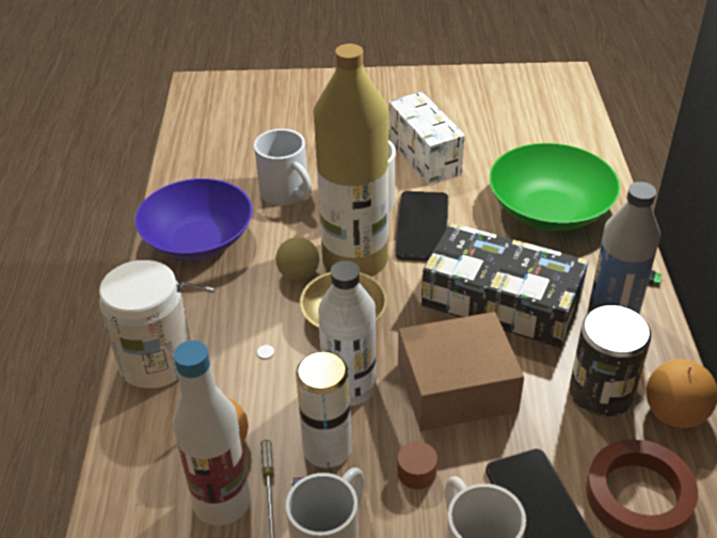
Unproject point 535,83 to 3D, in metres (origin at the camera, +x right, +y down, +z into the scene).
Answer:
(0.294, -0.308, 1.562)

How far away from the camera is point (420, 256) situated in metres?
1.245

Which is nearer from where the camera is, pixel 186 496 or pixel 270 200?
pixel 186 496

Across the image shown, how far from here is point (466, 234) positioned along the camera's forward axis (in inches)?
46.89

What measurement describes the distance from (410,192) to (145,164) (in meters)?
1.511

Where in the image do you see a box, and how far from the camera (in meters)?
(505, 283), 1.125 meters

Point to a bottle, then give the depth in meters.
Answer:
[352, 167], 1.100 meters

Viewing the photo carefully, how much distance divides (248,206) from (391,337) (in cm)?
28.4

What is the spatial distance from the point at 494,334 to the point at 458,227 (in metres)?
0.187

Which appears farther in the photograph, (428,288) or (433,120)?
(433,120)

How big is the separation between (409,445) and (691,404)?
0.998 ft

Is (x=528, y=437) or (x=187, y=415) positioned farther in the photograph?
(x=528, y=437)

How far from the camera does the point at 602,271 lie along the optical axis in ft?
3.623

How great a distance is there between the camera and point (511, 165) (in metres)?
1.346

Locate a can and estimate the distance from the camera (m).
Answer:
(609, 361), 0.988 m

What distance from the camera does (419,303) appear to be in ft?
3.910

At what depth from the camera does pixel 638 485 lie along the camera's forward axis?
3.245 feet

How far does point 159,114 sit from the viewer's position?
2.864 metres

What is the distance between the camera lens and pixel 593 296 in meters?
1.141

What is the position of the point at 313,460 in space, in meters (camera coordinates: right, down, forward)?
(-0.048, 0.205, 1.005)
